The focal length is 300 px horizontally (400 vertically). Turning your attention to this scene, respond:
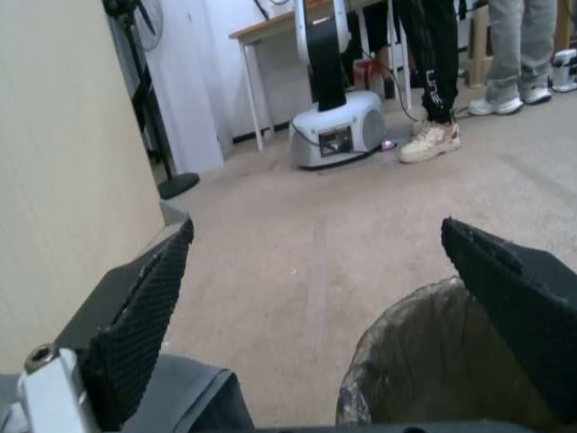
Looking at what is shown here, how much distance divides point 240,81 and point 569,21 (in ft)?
8.431

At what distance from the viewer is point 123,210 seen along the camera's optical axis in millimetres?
1325

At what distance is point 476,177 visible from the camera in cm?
115.0

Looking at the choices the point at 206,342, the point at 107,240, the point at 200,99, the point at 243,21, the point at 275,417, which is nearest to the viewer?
the point at 275,417

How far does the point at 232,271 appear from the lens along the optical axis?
105.6 cm

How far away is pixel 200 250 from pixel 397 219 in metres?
0.781

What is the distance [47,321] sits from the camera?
0.964 m

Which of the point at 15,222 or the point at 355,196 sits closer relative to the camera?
the point at 15,222

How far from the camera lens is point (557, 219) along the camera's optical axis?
82.7 centimetres

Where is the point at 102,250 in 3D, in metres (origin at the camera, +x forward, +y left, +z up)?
(1.202, 0.736, -0.102)

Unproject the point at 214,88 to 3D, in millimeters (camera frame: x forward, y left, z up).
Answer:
(2755, 669, 871)

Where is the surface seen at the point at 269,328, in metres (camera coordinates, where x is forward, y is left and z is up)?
(0.772, 0.046, -0.212)

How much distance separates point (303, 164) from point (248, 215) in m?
0.475

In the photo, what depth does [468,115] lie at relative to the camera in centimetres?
179.6

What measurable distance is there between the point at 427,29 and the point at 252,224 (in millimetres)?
992

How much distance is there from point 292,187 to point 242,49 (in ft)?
4.068

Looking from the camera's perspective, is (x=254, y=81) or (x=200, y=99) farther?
(x=254, y=81)

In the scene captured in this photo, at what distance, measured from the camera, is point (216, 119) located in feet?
8.207

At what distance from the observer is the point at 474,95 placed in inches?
83.18

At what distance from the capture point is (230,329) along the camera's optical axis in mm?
808

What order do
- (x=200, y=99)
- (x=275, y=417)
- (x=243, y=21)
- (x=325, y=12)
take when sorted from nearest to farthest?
(x=275, y=417) < (x=325, y=12) < (x=200, y=99) < (x=243, y=21)

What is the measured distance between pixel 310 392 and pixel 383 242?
0.490 m

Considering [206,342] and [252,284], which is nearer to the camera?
[206,342]
